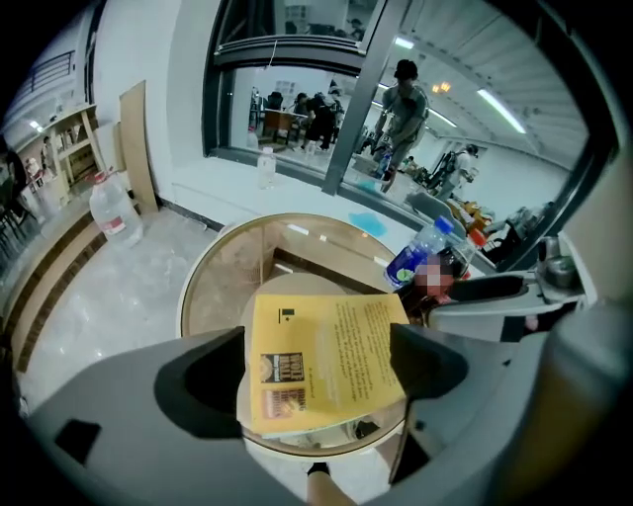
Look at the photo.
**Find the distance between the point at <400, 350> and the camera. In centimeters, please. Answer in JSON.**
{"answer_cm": 9}

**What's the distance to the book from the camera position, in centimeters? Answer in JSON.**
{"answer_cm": 15}

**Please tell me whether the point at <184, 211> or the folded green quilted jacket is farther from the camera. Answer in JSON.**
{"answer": null}

